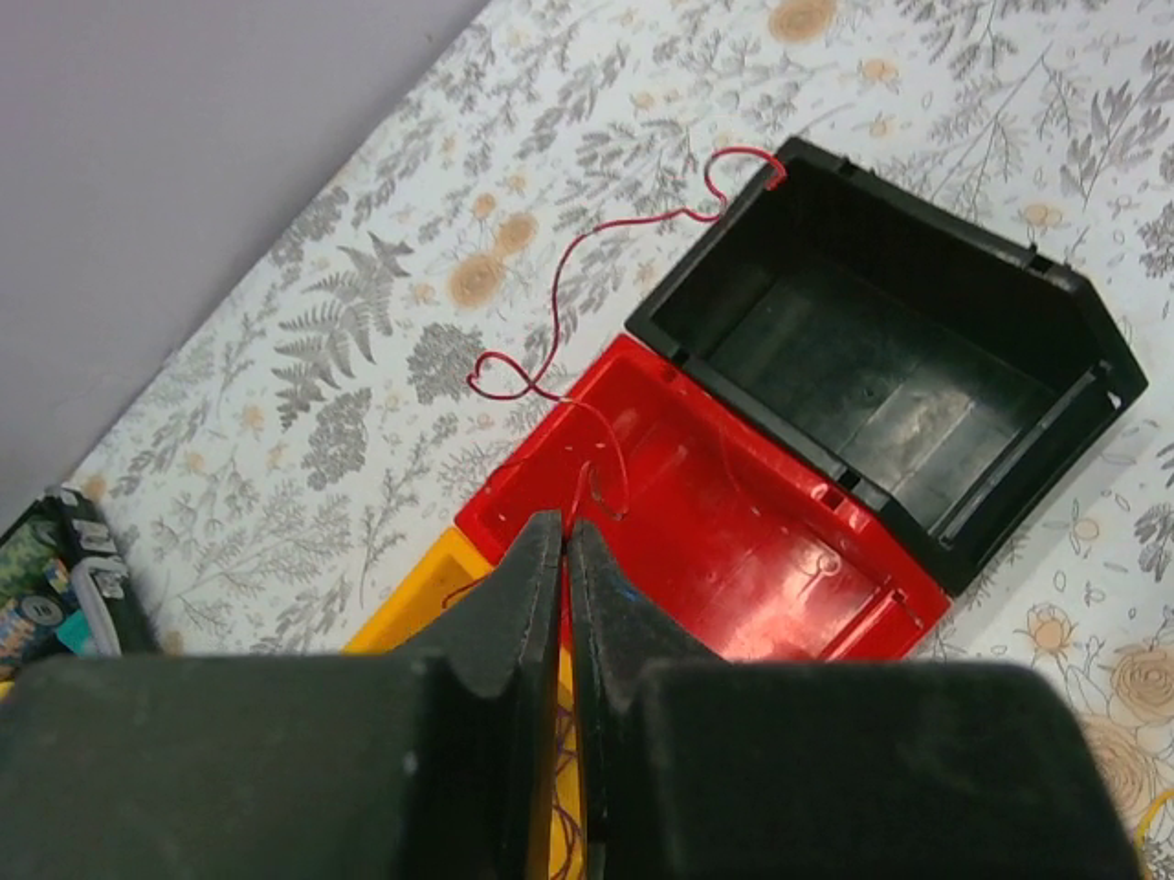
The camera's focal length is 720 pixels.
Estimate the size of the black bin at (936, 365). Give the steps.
Real span ≈ 18.0 cm
Edges: (734, 204), (1062, 472)
Apparent span = √((1062 - 734)² + (472 - 204)²) = 424 px
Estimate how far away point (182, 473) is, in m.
0.53
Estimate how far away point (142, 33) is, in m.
0.42
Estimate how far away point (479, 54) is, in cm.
54.3
